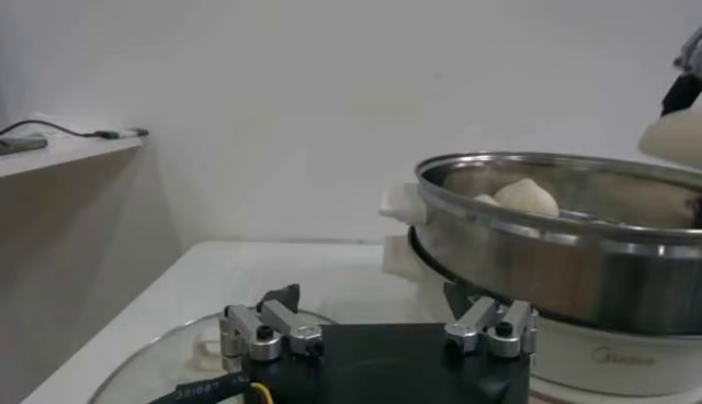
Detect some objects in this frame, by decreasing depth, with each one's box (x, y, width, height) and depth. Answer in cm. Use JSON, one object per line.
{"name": "black charging cable", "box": [0, 120, 149, 19], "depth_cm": 62.1}
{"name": "black smartphone", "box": [0, 136, 47, 19], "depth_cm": 50.0}
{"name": "white steamed bun", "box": [494, 178, 65, 38], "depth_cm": 41.5}
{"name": "silver steamer pot", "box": [415, 153, 287, 182], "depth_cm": 22.2}

